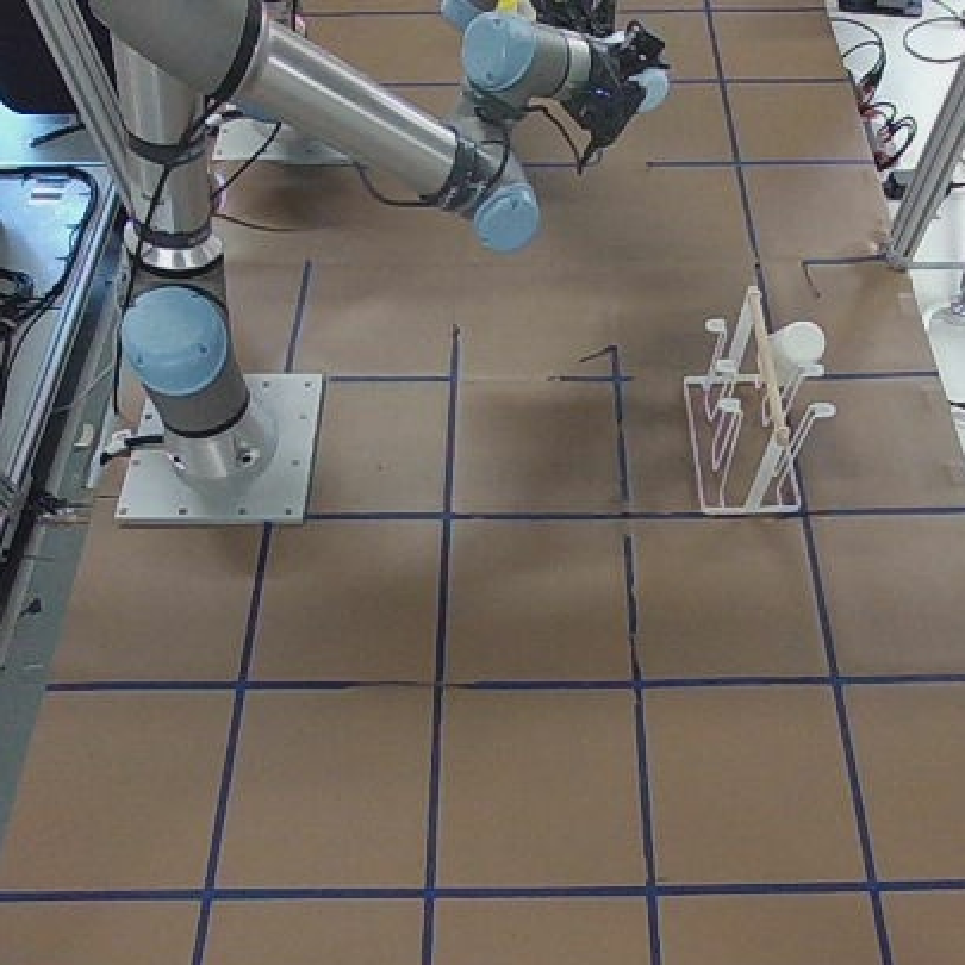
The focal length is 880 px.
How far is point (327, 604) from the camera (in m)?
1.119
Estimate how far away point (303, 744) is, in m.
1.029
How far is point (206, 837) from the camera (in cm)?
97.5
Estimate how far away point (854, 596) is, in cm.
111.4
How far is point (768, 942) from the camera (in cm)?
91.9
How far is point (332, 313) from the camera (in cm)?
136.2
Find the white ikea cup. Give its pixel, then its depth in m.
(797, 349), 1.126 m
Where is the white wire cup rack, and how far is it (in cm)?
(737, 472), 119.6 cm
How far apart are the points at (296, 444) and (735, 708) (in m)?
0.685
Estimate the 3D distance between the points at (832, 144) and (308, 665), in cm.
127.9
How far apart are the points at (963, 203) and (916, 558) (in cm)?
82.0
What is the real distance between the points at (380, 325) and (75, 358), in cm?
130.6
